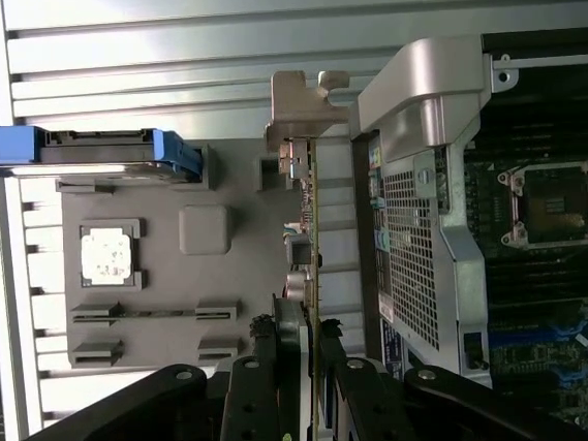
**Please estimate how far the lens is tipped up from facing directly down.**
3 deg

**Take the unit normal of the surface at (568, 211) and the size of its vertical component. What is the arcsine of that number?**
89 deg

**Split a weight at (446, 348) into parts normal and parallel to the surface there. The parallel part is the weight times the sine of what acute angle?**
88 deg

